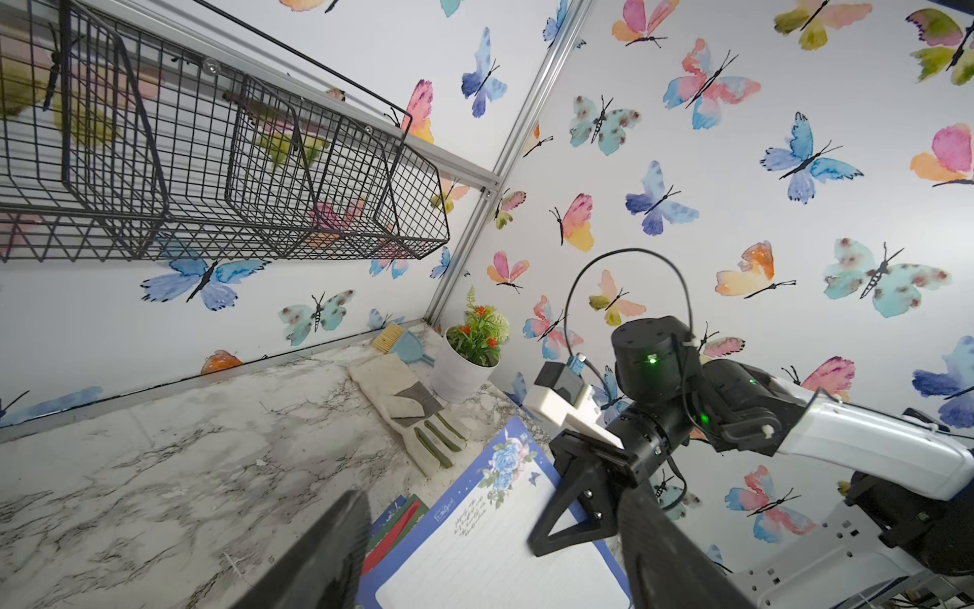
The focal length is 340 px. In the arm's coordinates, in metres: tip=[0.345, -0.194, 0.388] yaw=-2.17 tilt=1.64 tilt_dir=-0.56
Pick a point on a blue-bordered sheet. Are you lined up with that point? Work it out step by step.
Blue-bordered sheet: pixel (490, 559)
Going straight down, the gripper lands: below the image
Error right in the image ≈ 0.077 m
Error up in the image ≈ 0.101 m
Image right, in the arm's axes = (cos(yaw), sin(yaw)) = (cos(-2.17), sin(-2.17)) = (-0.564, -0.826)
Image up, in the arm's axes = (-sin(yaw), cos(yaw)) = (0.826, -0.564)
Move = error right * image right + error up * image up = 0.077 * (-0.564, -0.826) + 0.101 * (0.826, -0.564) = (0.040, -0.121) m
Goal = tip + move = (0.345, -0.194) + (0.040, -0.121) = (0.385, -0.315) m
Distance to move = sqrt(0.040^2 + (-0.121)^2) = 0.127 m
Lined up (within 0.02 m)? 0.127 >= 0.02, so no
